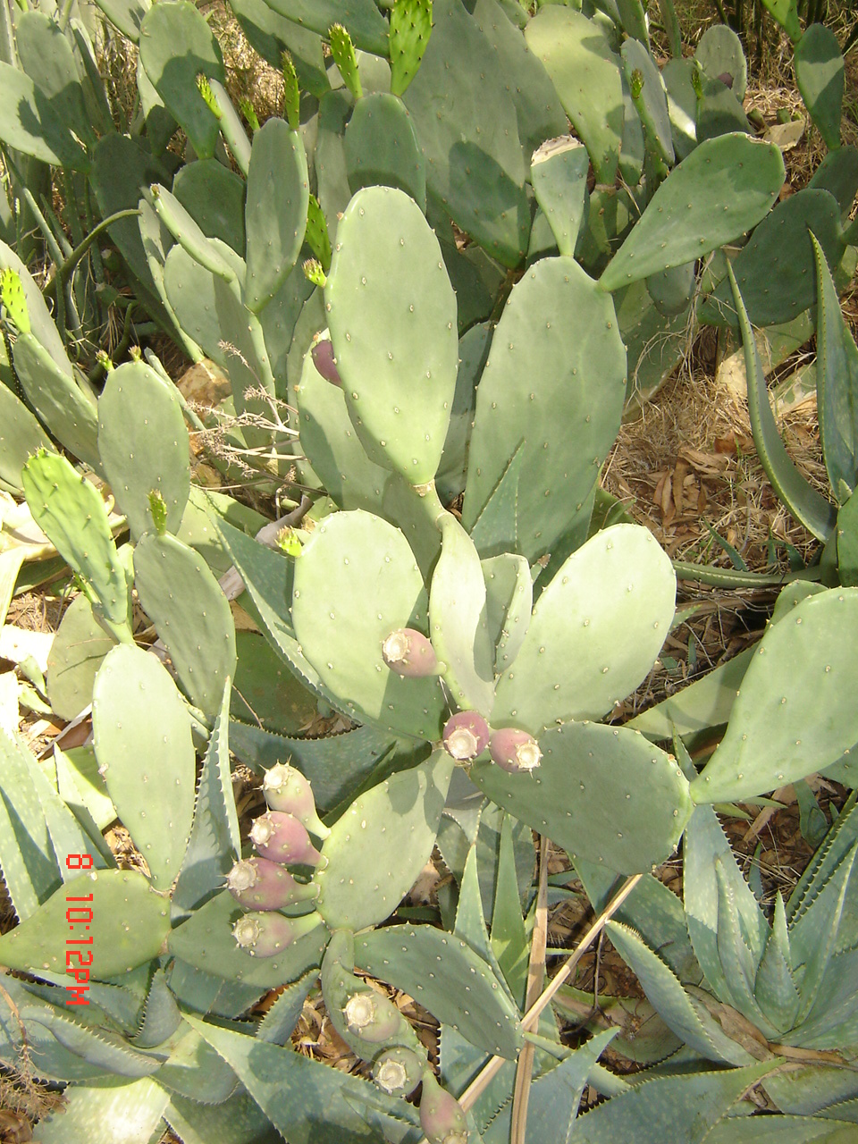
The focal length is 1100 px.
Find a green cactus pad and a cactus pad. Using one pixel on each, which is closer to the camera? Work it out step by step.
Green cactus pad: at (550, 403), depth: about 103.5 cm
Cactus pad: at (393, 331), depth: about 92.2 cm
Comparison: 92.2 < 103.5
Closer: cactus pad
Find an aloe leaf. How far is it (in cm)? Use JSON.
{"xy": [771, 441], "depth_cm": 111.7}
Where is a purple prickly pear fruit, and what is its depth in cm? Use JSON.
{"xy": [266, 885], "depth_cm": 83.1}
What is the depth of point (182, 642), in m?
1.060
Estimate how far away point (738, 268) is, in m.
1.257
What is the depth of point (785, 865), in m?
1.122
